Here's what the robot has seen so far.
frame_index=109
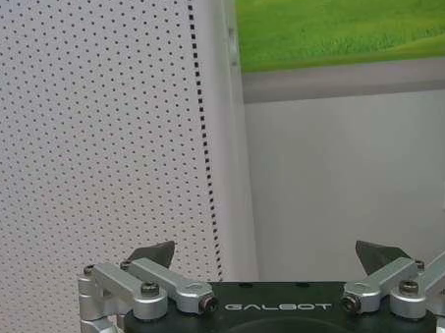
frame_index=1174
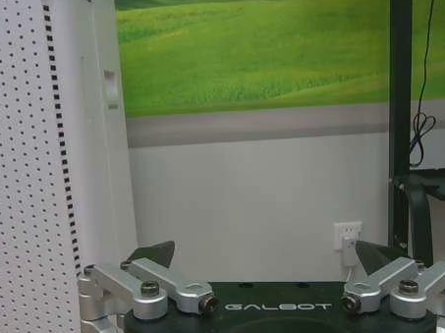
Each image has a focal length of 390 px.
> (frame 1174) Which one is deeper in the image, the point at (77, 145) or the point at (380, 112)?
The point at (380, 112)
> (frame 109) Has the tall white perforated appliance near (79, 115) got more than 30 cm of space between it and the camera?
Yes
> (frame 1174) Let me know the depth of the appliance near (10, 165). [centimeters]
60.0 cm
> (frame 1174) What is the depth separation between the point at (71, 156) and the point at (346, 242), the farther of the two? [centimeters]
50.3 cm
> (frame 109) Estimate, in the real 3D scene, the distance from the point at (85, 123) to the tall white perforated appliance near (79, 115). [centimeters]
1.7 cm
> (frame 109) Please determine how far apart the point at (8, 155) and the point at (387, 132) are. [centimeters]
90.4 cm
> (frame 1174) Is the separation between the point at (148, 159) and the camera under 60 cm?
No
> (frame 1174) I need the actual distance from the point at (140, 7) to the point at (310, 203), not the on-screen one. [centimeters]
71.8 cm
